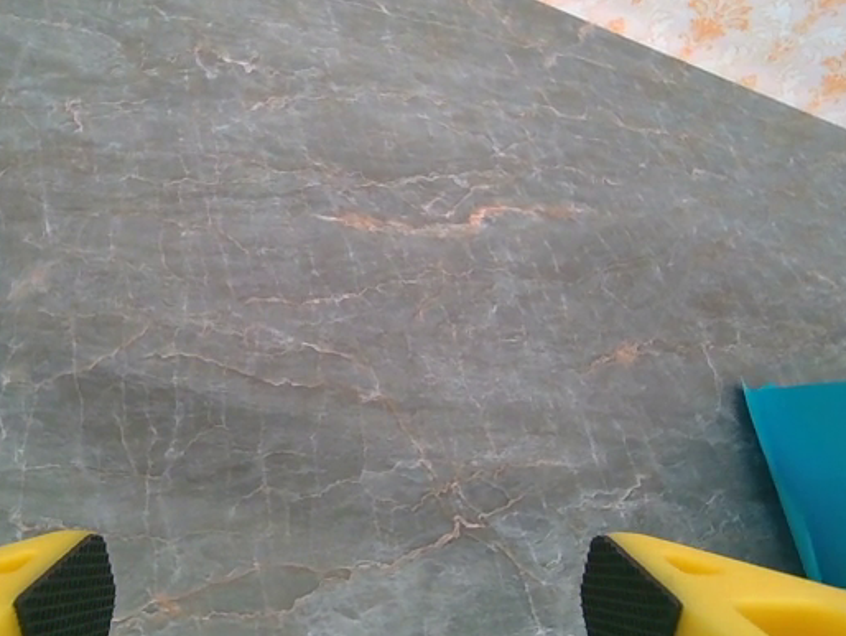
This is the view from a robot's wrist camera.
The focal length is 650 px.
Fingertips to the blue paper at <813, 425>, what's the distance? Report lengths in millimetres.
348

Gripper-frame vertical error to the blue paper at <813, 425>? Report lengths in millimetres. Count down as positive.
123

